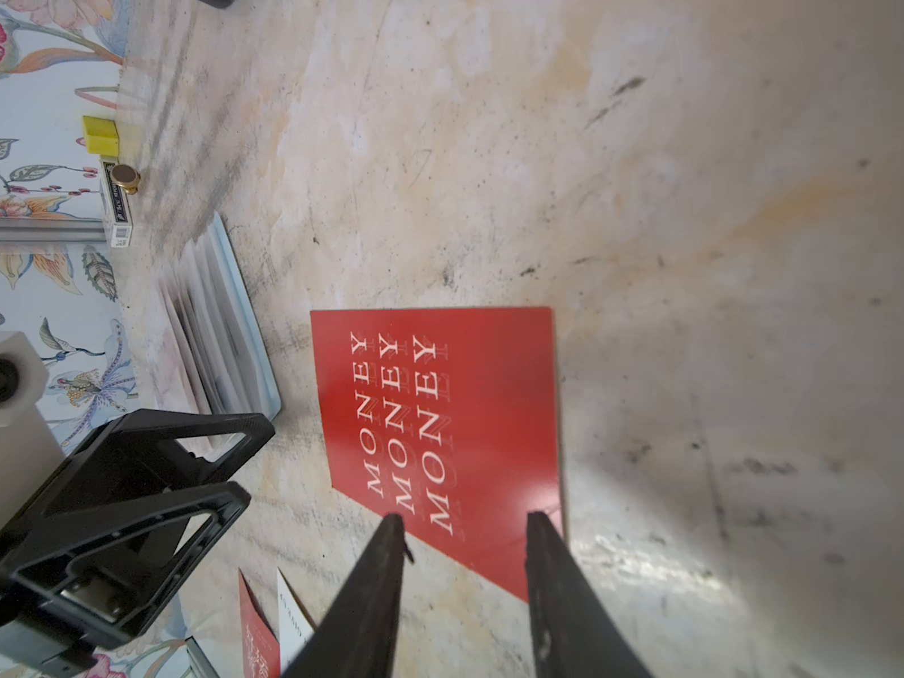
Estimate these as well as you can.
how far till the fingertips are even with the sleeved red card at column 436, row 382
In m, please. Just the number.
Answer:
0.056
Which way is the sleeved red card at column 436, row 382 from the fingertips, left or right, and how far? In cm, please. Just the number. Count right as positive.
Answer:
-1.1
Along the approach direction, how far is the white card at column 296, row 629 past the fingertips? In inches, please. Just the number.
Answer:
3.5
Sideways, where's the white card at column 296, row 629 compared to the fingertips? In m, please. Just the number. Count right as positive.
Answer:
-0.121
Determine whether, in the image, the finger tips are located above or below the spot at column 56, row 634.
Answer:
above
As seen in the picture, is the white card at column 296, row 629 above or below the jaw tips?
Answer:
below
